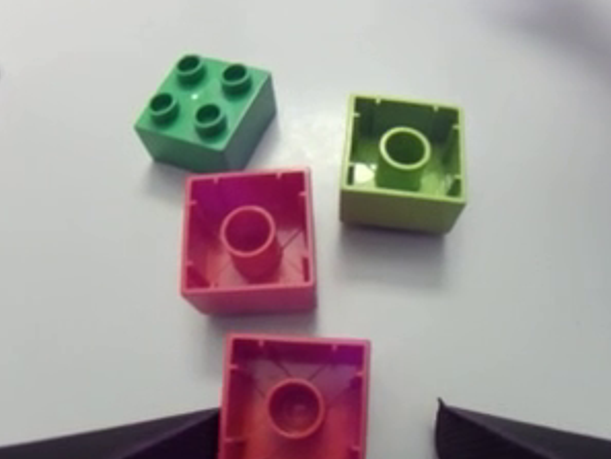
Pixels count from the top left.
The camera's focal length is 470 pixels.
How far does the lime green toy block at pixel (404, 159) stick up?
approximately 2.3 cm
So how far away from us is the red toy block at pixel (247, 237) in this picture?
approximately 11.6 cm
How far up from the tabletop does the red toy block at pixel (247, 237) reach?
approximately 2.3 cm
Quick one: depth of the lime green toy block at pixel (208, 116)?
approximately 12.2 cm
